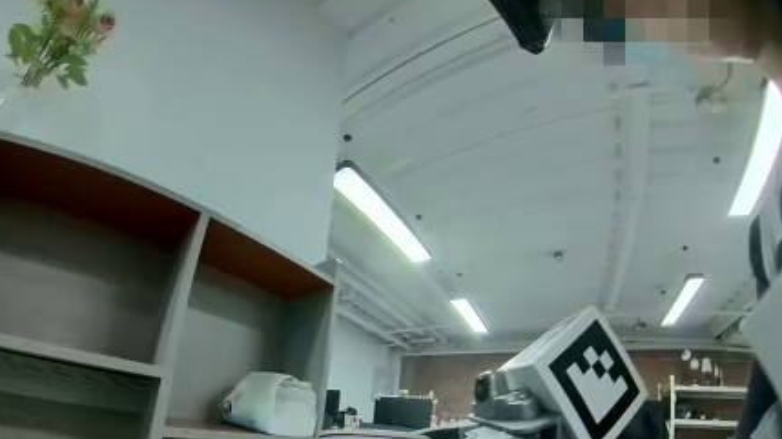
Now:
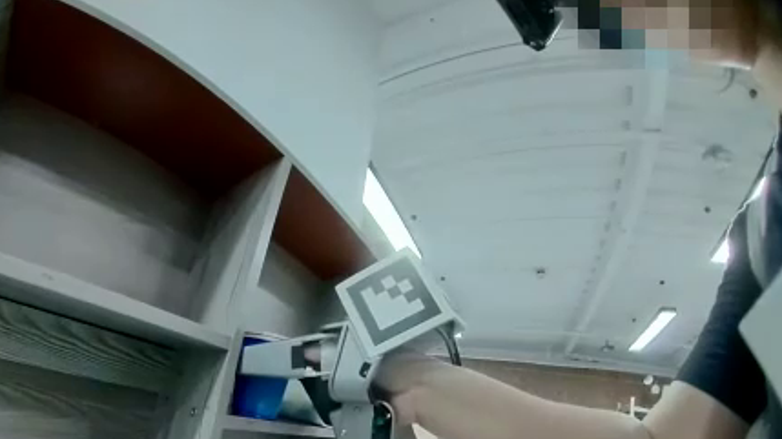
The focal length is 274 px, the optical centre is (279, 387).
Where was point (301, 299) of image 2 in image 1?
[267, 321]
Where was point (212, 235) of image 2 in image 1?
[167, 284]
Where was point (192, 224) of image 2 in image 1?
[154, 276]
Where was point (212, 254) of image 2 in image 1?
[164, 300]
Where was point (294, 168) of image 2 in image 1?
[213, 220]
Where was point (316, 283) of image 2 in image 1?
[280, 304]
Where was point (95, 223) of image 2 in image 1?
[76, 289]
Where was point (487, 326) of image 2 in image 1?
[514, 318]
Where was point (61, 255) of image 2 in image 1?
[54, 317]
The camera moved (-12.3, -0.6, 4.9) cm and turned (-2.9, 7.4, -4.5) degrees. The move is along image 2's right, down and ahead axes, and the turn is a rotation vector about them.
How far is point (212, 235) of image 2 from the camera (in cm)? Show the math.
Match in image 1: (167, 284)
Lens distortion: too large to triangulate
Depth ≈ 30.2 cm
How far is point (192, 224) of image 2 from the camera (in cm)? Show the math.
Match in image 1: (154, 276)
Lens distortion: too large to triangulate
Depth ≈ 30.8 cm
